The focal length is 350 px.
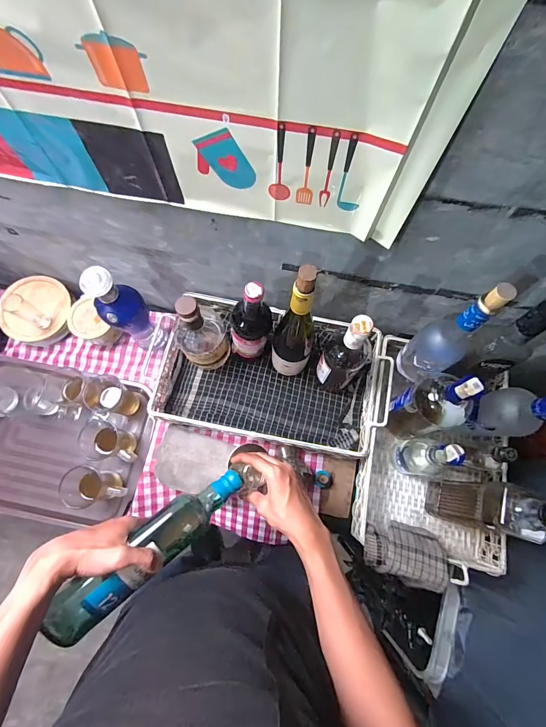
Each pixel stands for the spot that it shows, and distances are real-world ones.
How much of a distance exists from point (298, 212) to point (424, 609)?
0.839 meters

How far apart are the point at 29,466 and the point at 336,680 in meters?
0.702

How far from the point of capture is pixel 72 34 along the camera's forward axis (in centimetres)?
29.1

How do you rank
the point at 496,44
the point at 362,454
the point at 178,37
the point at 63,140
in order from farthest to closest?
the point at 362,454
the point at 63,140
the point at 178,37
the point at 496,44

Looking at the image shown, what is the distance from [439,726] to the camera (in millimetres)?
685

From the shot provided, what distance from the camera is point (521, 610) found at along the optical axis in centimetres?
61.8

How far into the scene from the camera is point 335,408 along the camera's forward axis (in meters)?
0.714

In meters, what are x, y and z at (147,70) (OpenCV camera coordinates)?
(-0.113, -0.264, 0.309)

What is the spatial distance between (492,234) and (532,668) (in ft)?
2.259

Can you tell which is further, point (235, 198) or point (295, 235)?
point (295, 235)

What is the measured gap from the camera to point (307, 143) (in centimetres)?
34.8

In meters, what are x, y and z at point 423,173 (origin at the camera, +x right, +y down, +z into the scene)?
(0.151, -0.191, 0.347)

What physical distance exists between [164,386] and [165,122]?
1.502 ft

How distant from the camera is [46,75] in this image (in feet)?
1.091

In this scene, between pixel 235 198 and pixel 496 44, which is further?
pixel 235 198

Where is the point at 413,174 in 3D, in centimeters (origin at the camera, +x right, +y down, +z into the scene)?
(14.4, -19.3, 35.4)

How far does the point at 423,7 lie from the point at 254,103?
0.485ft

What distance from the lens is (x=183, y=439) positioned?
2.235ft

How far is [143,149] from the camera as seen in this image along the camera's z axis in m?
0.392

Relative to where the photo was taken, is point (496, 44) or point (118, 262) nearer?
point (496, 44)

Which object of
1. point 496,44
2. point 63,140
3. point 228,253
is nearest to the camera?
point 496,44

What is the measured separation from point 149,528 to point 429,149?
1.739 feet

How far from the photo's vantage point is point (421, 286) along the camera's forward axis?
54.7cm
